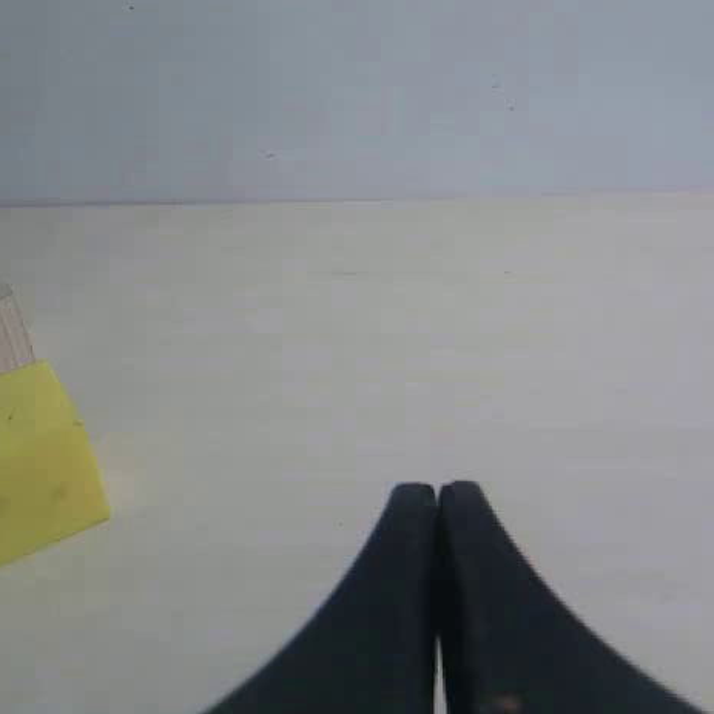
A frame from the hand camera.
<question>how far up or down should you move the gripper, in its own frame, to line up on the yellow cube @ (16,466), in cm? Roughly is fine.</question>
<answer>The gripper should go 10cm down.</answer>
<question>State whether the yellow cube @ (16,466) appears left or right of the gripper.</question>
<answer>Left, that's it.</answer>
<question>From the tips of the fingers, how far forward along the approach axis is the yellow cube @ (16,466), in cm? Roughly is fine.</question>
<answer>Roughly 19cm.</answer>
